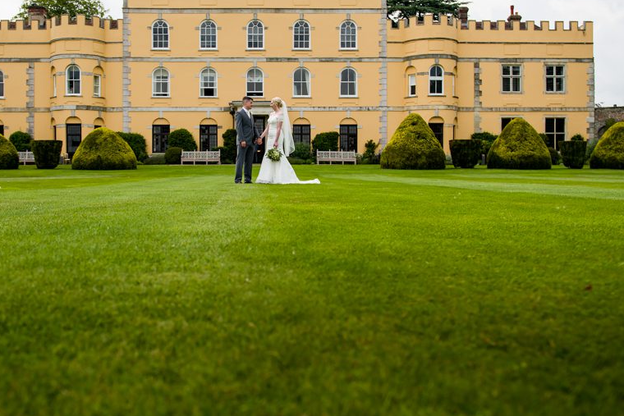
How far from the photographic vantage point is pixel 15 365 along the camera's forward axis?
2.40 m

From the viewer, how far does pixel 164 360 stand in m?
2.51

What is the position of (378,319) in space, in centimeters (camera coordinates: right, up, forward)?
(34, -58, 310)

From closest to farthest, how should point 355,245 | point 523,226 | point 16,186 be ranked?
1. point 355,245
2. point 523,226
3. point 16,186

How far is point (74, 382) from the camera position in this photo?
2.28 m

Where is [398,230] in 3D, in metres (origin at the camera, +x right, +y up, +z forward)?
(0.82, -0.21, 5.74)

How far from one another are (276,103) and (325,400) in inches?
440

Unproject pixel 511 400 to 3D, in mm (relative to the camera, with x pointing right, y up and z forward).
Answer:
(756, -736, 2357)

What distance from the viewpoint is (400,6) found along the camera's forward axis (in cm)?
5157

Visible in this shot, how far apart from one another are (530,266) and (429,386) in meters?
2.26

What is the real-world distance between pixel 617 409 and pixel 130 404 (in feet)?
5.92

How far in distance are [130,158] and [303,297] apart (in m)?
23.3

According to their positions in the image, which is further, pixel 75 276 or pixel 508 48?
pixel 508 48

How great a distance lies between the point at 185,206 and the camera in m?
7.59

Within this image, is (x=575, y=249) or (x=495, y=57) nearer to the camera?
(x=575, y=249)

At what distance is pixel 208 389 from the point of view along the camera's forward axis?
2.28 metres

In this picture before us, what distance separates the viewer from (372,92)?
4081 cm

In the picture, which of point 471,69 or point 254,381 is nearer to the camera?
point 254,381

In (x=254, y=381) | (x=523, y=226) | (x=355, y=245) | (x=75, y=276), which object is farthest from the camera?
(x=523, y=226)

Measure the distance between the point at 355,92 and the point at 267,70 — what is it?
248 inches

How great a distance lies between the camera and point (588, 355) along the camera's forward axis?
2.80m

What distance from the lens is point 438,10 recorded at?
5185 centimetres

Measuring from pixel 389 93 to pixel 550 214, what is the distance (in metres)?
34.8
